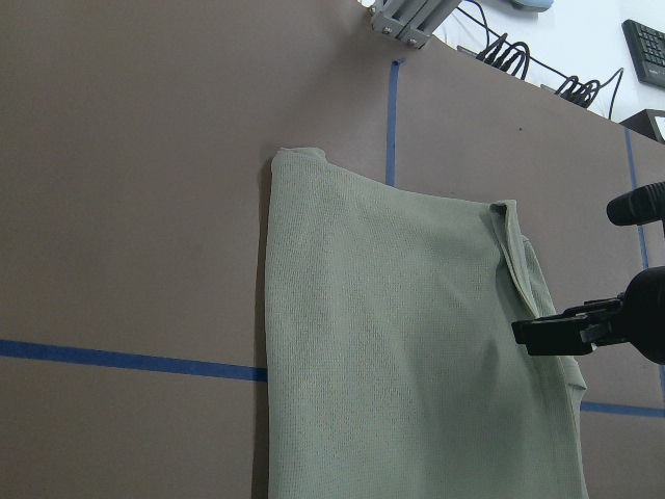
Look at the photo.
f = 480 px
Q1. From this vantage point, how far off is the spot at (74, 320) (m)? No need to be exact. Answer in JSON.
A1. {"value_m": 0.33}

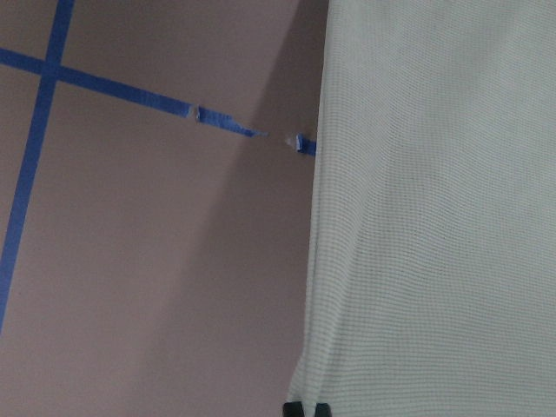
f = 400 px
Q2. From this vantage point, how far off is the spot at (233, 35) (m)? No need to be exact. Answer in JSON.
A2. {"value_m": 0.27}

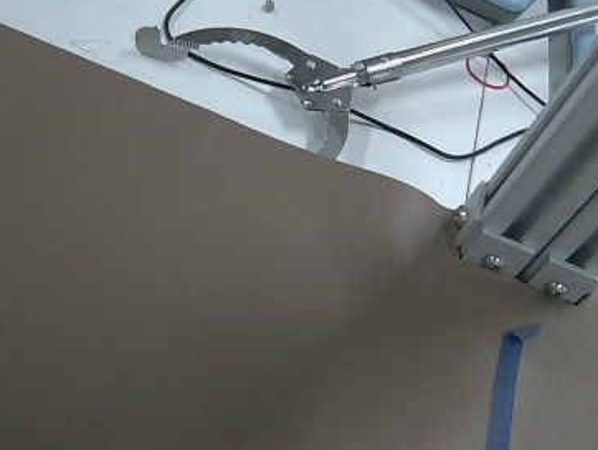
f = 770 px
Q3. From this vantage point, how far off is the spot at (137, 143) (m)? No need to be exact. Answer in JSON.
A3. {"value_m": 0.34}

